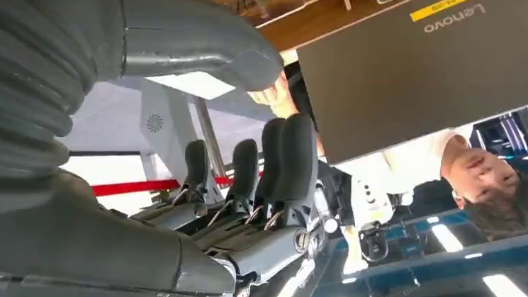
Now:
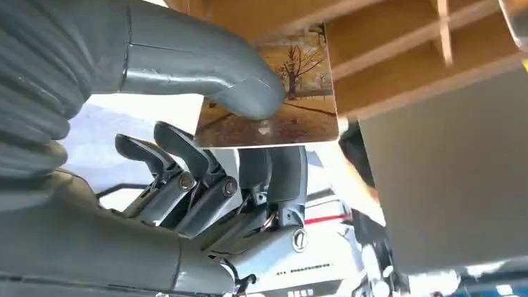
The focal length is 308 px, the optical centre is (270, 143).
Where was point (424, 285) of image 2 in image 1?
[367, 217]
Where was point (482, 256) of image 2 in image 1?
[379, 145]
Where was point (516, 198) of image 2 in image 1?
[400, 107]
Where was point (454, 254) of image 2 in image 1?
[363, 146]
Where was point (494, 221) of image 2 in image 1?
[387, 122]
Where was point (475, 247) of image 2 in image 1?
[375, 140]
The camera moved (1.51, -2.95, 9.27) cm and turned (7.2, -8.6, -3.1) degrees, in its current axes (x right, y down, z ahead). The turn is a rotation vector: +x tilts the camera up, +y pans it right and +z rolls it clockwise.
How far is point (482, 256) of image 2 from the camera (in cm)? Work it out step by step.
Same point in image 1: (379, 145)
Lens distortion: small
Corrected for the turn = (379, 145) rotated by (-7.2, 8.6, 3.1) degrees = (435, 193)
Shift in y = 193 - 256 = -63 px
Pixels from centre = 193 - 143 = 50 px
Depth = (focal length × move down - pixels from centre × move ahead) / shift = (308 × (-2.95) - 50 × 9.27) / (-63) = (-908.6 - 463.5) / (-63) = -1372.1 / (-63) = 21.8 cm
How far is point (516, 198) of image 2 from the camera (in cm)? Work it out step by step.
Same point in image 1: (400, 107)
Lens distortion: small
Corrected for the turn = (400, 107) rotated by (-7.2, 8.6, 3.1) degrees = (459, 154)
Shift in x = 459 - 516 = -57 px
Pixels from centre = 459 - 270 = 189 px
Depth = (focal length × move right - pixels from centre × move ahead) / shift = (308 × 1.51 - 189 × 9.27) / (-57) = (465.08 - 1752.03) / (-57) = -1286.95 / (-57) = 22.6 cm
